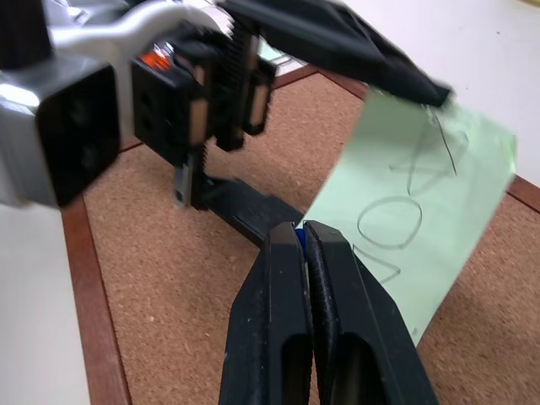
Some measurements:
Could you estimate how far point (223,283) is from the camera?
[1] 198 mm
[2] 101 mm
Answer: 1
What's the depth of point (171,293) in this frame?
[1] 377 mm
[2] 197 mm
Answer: 2
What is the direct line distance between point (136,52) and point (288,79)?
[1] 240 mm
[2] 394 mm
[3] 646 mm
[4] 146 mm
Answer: 1
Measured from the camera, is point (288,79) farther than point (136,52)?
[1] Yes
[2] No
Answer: 1
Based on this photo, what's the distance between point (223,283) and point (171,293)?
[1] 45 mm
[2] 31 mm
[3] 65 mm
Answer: 2
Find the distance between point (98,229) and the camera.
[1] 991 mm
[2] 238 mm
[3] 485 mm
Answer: 2
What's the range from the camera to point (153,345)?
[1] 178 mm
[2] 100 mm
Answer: 1
